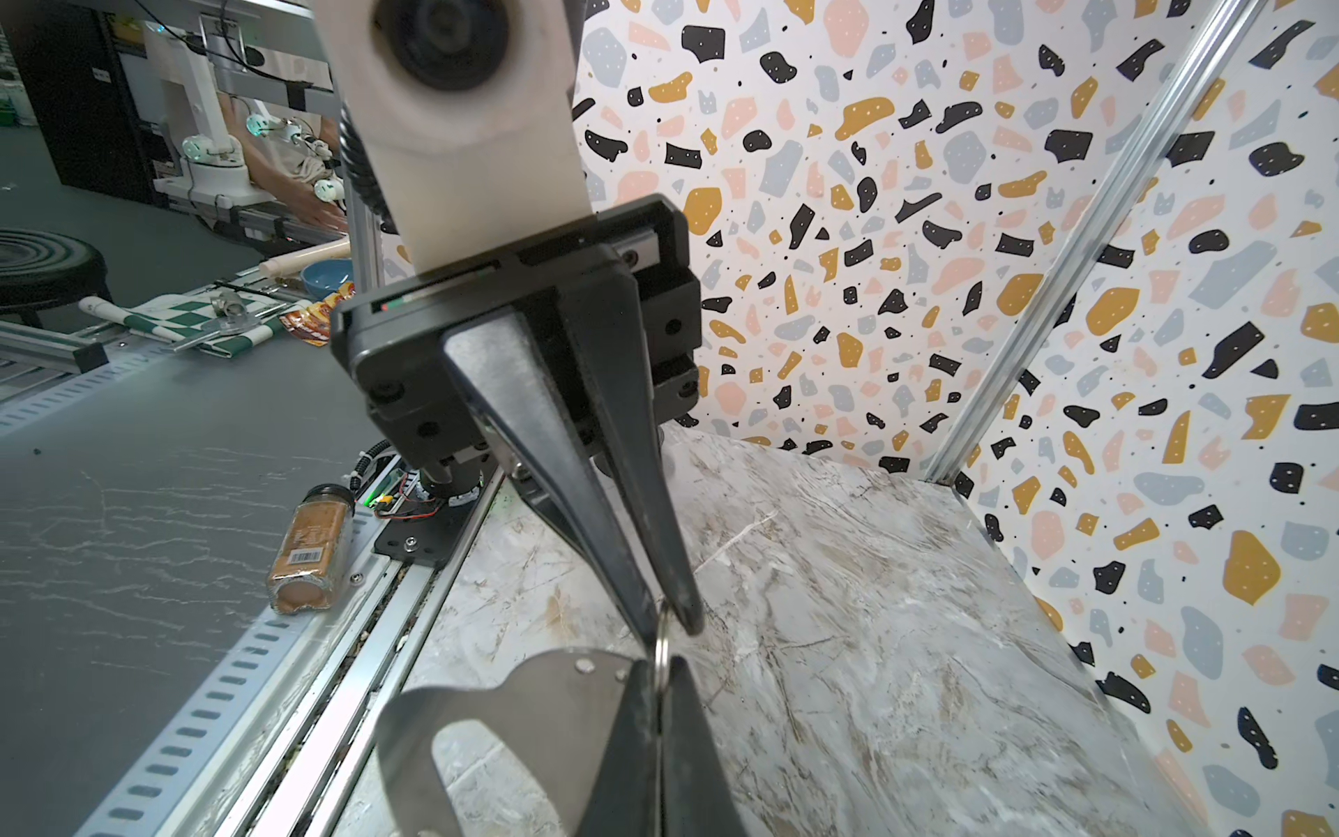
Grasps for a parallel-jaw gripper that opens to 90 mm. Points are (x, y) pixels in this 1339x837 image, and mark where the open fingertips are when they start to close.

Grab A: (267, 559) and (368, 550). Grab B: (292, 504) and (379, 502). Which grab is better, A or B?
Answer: A

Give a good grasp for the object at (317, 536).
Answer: [[273, 555], [364, 554]]

